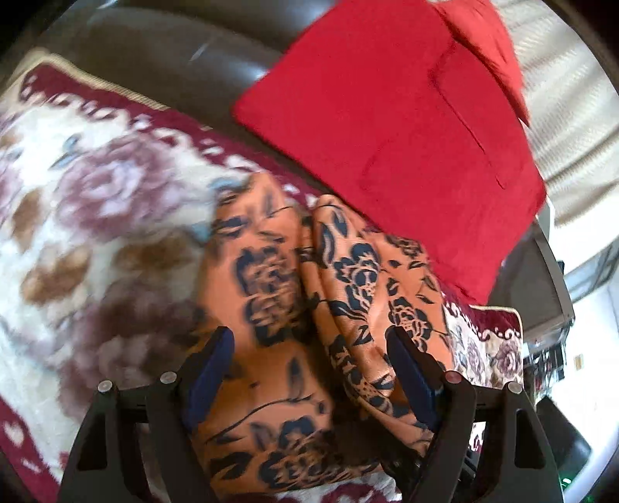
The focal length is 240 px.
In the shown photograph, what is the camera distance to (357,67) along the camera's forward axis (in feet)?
0.932

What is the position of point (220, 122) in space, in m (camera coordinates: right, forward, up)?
(-0.129, 0.288, 0.210)

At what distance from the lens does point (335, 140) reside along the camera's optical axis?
1.128 feet

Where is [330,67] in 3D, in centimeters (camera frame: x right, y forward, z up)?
(3.3, 27.6, 30.8)

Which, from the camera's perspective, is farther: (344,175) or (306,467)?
(344,175)

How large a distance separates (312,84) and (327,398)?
39.7cm

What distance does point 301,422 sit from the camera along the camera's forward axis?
5.68 inches

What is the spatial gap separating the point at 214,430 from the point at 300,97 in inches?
15.55

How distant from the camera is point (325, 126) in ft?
1.077

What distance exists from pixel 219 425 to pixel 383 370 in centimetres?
10.6

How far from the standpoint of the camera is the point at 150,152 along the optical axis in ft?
0.650

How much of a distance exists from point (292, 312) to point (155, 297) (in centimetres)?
10.4

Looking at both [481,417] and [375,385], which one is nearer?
[481,417]

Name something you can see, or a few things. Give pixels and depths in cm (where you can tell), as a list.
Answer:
- red cloth [387,116]: 34.0 cm
- dark sofa [162,50]
- floral blanket [97,201]

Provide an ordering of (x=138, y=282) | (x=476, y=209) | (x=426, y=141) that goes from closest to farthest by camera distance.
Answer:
(x=138, y=282) < (x=426, y=141) < (x=476, y=209)

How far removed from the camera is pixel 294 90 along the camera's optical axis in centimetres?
28.5

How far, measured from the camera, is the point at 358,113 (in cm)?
32.8

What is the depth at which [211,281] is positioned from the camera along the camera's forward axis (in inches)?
5.57
